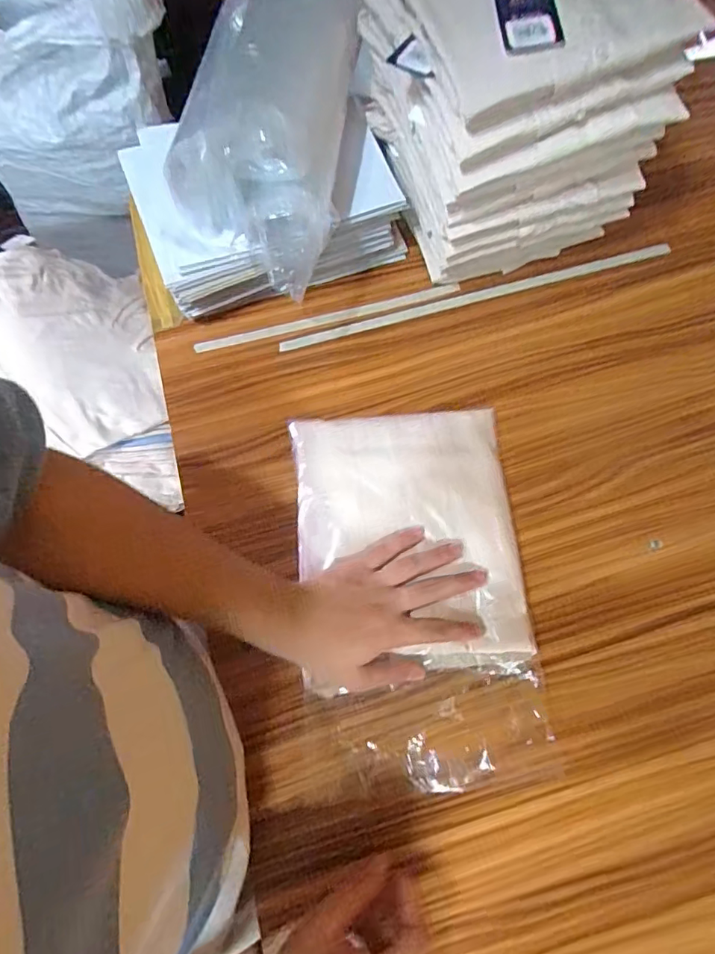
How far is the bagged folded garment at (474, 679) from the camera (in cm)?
48.5
